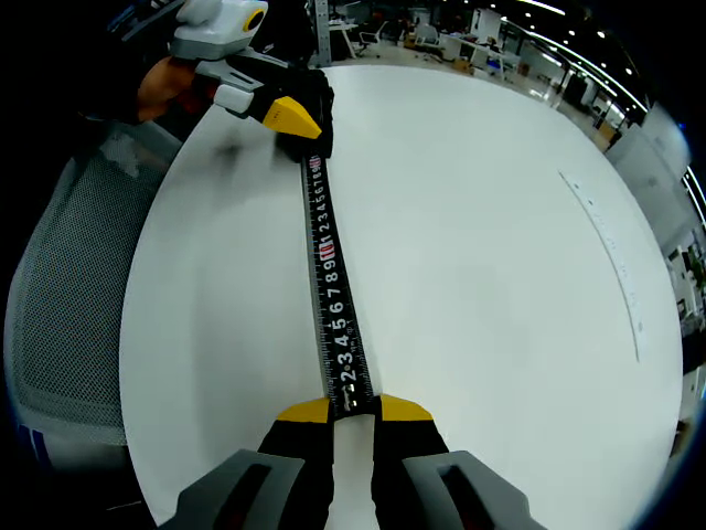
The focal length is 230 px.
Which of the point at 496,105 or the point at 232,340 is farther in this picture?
the point at 496,105

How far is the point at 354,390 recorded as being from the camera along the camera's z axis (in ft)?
0.354

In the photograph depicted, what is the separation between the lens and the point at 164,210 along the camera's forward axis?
0.602 feet

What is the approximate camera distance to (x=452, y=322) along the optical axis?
13.9 cm

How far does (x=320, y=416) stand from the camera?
83 millimetres

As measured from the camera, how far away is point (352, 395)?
0.350 ft

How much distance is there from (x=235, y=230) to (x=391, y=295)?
0.428 ft

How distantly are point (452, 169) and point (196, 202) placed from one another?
0.820 ft

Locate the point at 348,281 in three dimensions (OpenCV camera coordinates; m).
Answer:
(-0.005, 0.000, 0.140)

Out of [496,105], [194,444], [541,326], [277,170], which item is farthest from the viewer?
[496,105]

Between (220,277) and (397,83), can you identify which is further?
(397,83)

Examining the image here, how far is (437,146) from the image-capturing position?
8.03 inches

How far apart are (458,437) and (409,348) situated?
0.226 ft

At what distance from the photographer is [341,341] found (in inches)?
4.75

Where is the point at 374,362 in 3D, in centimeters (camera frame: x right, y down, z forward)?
(1.1, 4.8, 13.1)

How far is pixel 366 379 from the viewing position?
111mm

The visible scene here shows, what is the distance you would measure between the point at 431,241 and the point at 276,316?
119 mm

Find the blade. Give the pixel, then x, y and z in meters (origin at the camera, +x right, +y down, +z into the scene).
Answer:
[331,287], at (-0.014, 0.004, 0.136)
